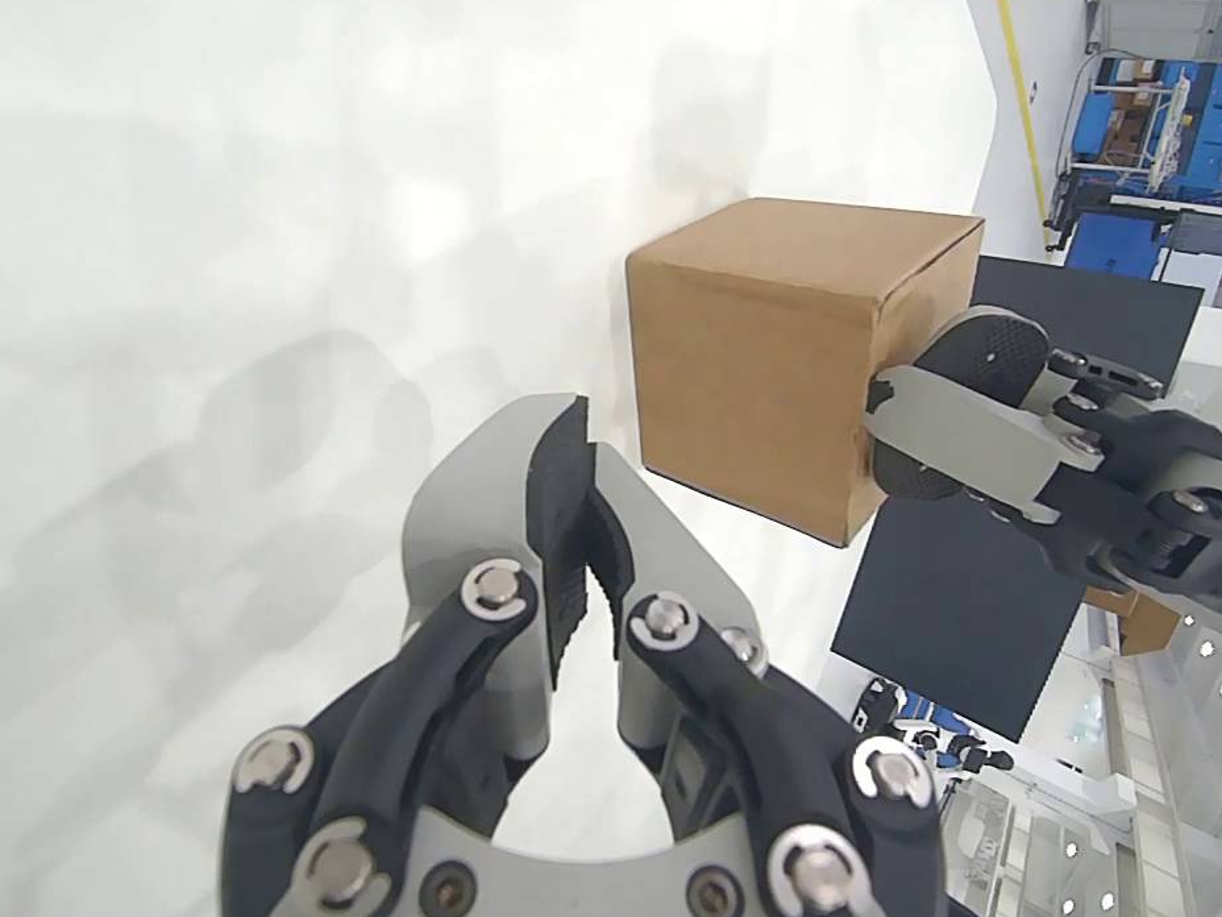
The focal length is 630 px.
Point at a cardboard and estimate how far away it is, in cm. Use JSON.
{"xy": [768, 314], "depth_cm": 17.2}
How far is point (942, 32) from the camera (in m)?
0.350
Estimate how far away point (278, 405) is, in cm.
12.6
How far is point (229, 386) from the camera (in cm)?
11.8
